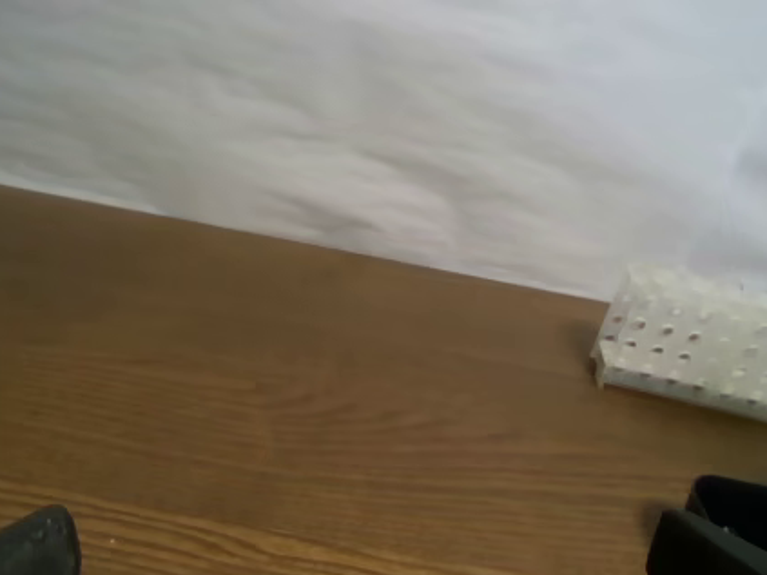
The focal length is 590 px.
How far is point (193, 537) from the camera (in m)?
0.299
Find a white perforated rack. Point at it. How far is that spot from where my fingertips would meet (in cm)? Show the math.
Where the fingertips would meet: at (360, 545), depth ≈ 9.6 cm
White perforated rack: at (731, 350), depth ≈ 45.3 cm
Ahead = object depth - fingertip depth = 45.3 - 9.6 = 35.7 cm
Right of the fingertips ≈ 28.9 cm
Down from the fingertips ≈ -1.8 cm
Straight-line distance = √(ahead² + right² + down²) = √(35.7² + 28.9² + (-1.8)²) = 46.0 cm
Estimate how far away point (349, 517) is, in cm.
32.6
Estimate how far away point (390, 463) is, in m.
0.370
